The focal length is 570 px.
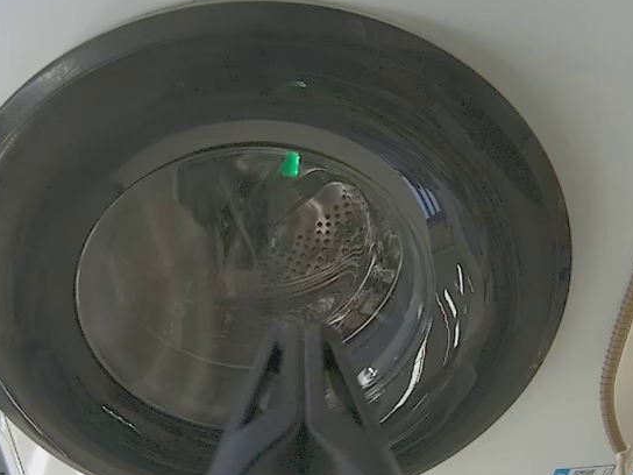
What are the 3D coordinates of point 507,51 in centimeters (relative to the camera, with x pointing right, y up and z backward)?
(12.6, 12.3, -38.4)

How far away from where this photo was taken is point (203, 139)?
0.37m

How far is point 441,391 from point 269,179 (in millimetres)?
231

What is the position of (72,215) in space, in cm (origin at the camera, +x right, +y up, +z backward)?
(-17.0, 1.5, -39.2)

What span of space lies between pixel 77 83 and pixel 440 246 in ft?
0.88

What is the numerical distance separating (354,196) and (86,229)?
207 millimetres

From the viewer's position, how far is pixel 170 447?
523 millimetres

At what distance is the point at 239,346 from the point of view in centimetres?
53.9

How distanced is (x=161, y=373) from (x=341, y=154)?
10.68 inches

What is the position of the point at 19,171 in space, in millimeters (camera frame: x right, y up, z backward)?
(-185, 41, -346)

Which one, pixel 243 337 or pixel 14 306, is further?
pixel 243 337

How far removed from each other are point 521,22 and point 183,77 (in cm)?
21.9

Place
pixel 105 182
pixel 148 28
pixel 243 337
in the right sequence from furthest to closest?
pixel 243 337 → pixel 105 182 → pixel 148 28

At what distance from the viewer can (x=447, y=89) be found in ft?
1.13

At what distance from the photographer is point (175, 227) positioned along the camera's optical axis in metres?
0.46

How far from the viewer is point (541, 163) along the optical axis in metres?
0.38

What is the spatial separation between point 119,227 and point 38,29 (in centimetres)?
14.8

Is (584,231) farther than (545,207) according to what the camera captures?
Yes

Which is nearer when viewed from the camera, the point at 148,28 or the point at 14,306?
the point at 148,28

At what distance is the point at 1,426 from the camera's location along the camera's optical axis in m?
0.51

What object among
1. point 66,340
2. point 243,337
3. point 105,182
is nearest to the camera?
point 105,182

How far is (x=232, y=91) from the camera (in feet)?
1.13

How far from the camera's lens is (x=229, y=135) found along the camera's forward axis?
37.5 centimetres
